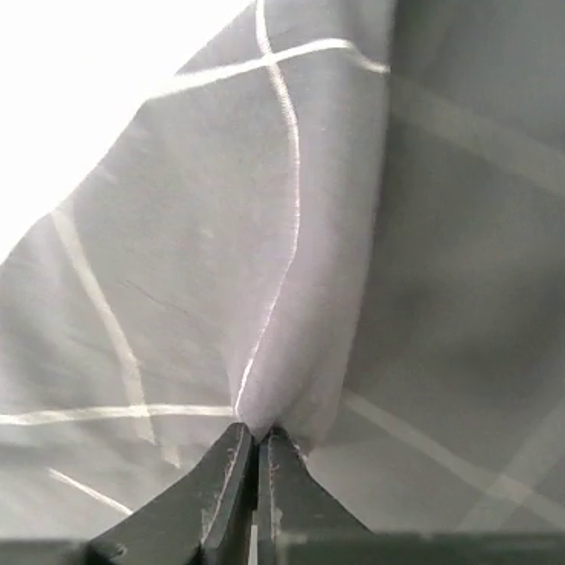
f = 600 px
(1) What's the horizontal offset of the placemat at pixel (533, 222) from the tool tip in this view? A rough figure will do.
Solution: Right: 3 inches.
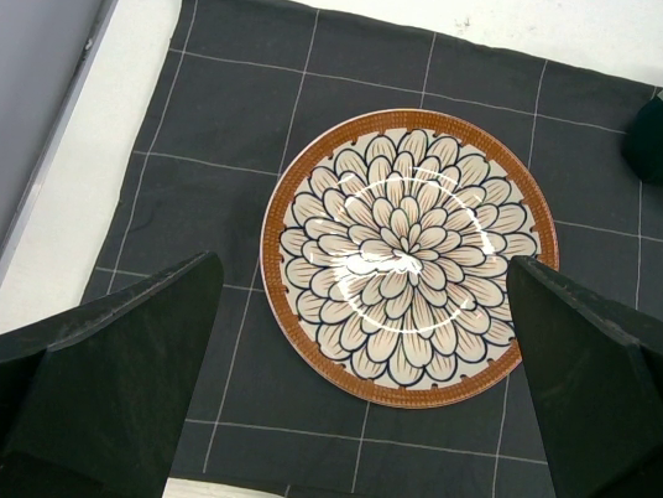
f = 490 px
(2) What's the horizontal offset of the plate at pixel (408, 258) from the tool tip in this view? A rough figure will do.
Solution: Right: 1 inch.
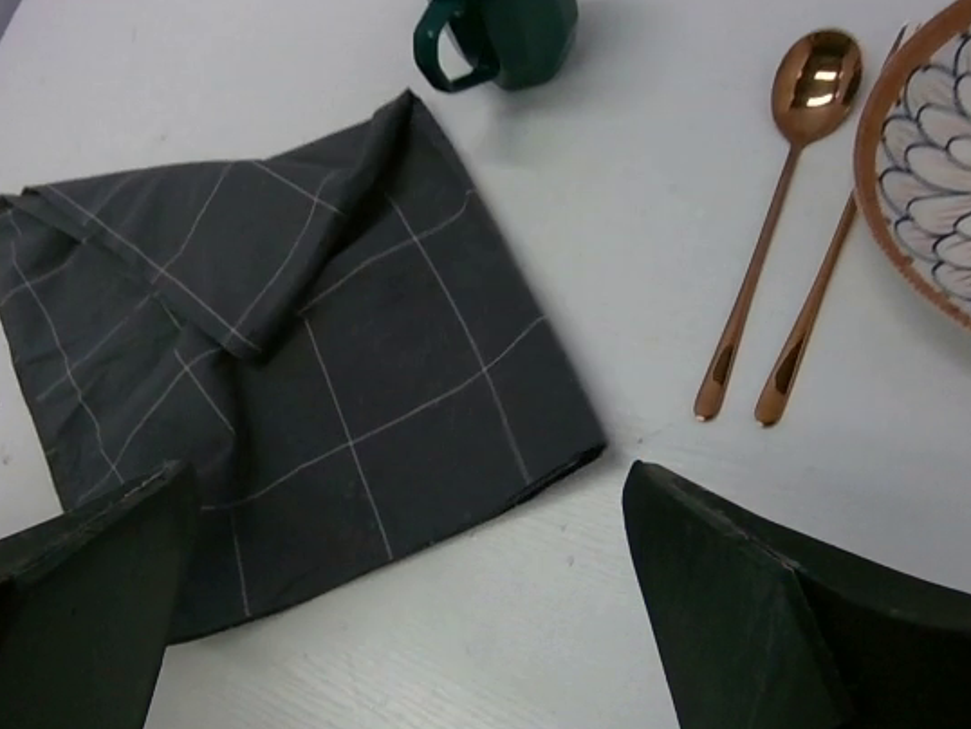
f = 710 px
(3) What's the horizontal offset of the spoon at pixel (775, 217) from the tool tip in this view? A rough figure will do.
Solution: Right: 7 inches.
